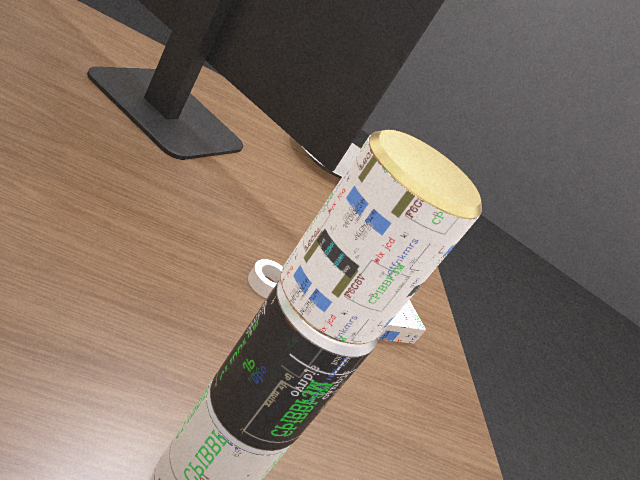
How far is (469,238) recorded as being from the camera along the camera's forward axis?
3.47 meters

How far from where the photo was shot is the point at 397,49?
2.362ft

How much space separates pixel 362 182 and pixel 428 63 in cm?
355.1

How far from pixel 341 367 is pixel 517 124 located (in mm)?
3546

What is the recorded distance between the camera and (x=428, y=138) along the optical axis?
12.511 feet

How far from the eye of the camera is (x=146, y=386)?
1.747ft

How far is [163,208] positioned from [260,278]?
6.14 inches

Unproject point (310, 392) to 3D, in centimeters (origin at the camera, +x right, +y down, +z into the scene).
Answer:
(-0.6, 9.4, 36.9)

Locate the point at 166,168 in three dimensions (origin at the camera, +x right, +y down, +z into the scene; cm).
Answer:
(-21.0, -9.8, 81.7)

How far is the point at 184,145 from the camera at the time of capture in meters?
0.87

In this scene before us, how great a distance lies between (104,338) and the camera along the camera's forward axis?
54.8cm

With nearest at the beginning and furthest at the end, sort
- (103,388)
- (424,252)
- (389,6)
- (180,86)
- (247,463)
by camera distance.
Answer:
(424,252), (247,463), (103,388), (389,6), (180,86)

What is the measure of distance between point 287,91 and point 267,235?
19.8 cm

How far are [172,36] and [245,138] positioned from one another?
0.700 feet

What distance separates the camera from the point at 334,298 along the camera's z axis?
0.33m

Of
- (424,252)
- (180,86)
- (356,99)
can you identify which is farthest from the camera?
(180,86)

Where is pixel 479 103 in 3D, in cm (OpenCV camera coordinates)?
(97.2, -83.2, 363.5)

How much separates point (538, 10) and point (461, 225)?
3.50 meters

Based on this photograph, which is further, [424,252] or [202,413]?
[202,413]

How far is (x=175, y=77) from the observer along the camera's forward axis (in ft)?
2.87

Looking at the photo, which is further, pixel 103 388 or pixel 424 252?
pixel 103 388

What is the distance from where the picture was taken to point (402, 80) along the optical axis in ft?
12.24

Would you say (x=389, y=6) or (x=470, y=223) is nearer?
(x=470, y=223)
